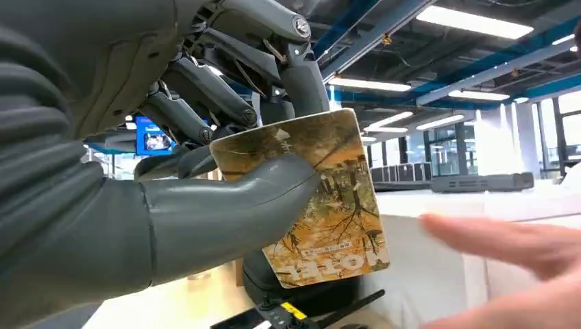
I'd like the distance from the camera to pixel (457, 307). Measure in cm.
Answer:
Looks like 40 centimeters.
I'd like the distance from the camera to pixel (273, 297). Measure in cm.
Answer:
Estimated at 54 centimeters.
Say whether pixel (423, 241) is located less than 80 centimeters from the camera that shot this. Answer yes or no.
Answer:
Yes
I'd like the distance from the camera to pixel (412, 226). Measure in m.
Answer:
0.47 meters or so.
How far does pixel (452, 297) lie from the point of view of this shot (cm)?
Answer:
Somewhere near 40 centimeters.
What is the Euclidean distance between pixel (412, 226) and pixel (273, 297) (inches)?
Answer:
Best guess: 11 inches.
